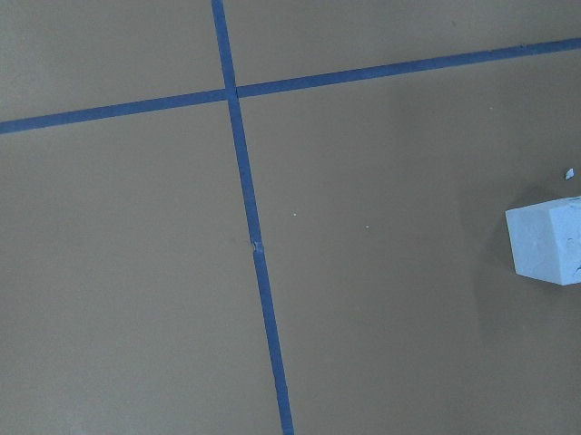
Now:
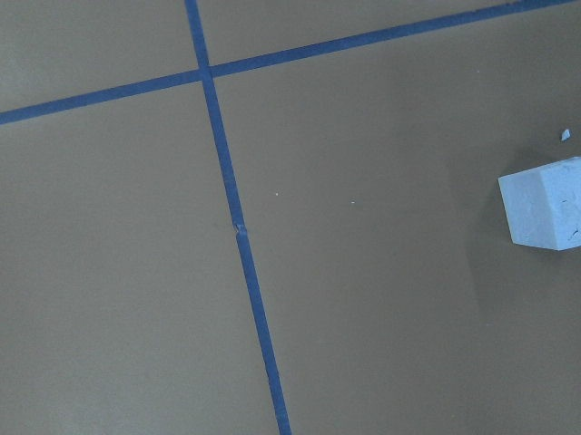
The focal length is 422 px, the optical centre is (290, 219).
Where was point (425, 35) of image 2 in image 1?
[444, 71]
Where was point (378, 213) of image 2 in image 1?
[390, 238]
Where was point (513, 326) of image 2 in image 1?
[512, 353]
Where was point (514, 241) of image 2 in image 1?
[517, 272]
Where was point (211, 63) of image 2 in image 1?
[237, 84]
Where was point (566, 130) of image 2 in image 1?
[571, 170]
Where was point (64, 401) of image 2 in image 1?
[70, 409]
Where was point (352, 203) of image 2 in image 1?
[366, 227]
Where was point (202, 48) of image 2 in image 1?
[230, 69]
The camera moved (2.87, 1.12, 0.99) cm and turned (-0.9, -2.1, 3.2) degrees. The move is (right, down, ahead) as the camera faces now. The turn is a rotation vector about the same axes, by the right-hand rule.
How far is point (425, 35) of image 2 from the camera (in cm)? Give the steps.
Same point in image 1: (444, 71)
Lens distortion: small
Without the rotation = (444, 71) rotated by (0.9, 2.1, -3.2) degrees = (454, 52)
Disparity in x = 454 - 425 = 29 px
Pixels from centre = 454 - 290 = 164 px
Depth = (focal length * move right - pixels from centre * move ahead) / disparity = (422 * 2.87 - 164 * 0.99) / 29 = (1211.14 - 162.36) / 29 = 1048.78 / 29 = 36.2 cm
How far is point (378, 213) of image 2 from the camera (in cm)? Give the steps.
Same point in image 1: (390, 238)
Lens distortion: small
Without the rotation = (390, 238) rotated by (0.9, 2.1, -3.2) degrees = (407, 225)
Disparity in x = 407 - 378 = 29 px
Pixels from centre = 407 - 290 = 117 px
Depth = (focal length * move right - pixels from centre * move ahead) / disparity = (422 * 2.87 - 117 * 0.99) / 29 = (1211.14 - 115.83) / 29 = 1095.31 / 29 = 37.8 cm
